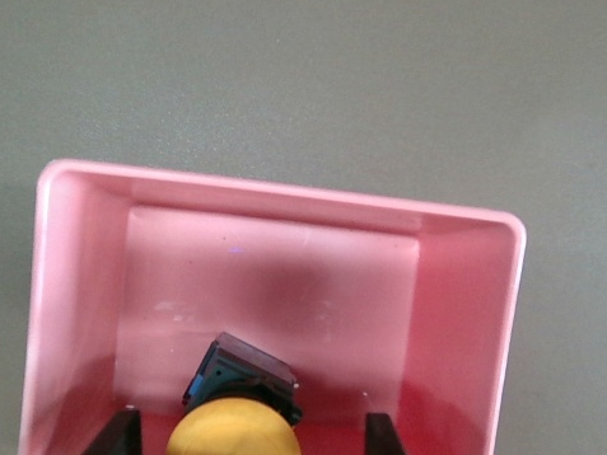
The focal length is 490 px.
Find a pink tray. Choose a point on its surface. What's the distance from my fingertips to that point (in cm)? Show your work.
Where the fingertips would meet: pixel (257, 433), depth ≈ 16.4 cm
Pink tray: pixel (383, 296), depth ≈ 21.9 cm
Forward = object depth − fingertip depth = 21.9 − 16.4 = 5.5 cm
Right of the fingertips ≈ 5.3 cm
Down from the fingertips ≈ -4.1 cm
Total distance = √(forward² + right² + down²) = √(5.5² + 5.3² + (-4.1)²) = 8.7 cm
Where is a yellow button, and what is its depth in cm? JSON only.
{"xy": [233, 450], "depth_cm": 13.5}
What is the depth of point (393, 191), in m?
0.22
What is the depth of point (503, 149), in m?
0.22
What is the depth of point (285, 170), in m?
0.21
